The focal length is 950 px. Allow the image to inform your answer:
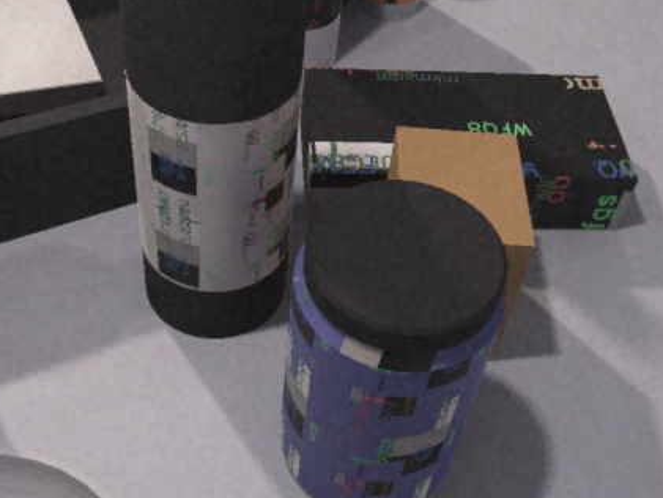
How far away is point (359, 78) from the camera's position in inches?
22.87

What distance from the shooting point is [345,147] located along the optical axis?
539 millimetres

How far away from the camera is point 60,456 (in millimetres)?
451

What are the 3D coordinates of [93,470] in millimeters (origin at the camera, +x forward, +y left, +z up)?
(447, 110, -103)

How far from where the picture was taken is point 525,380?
50.0 cm

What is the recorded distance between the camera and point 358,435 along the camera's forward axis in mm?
388

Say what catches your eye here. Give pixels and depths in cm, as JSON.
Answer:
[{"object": "box", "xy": [536, 109], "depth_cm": 57.6}, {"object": "jar", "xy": [388, 342], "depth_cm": 34.3}]

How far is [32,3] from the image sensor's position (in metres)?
0.559

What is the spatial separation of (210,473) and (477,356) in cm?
15.7

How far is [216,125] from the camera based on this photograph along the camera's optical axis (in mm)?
388

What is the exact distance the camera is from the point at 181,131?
392 mm

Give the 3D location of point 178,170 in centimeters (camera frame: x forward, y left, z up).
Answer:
(41.0, 6.6, 3.4)

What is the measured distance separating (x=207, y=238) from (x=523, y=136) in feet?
0.709
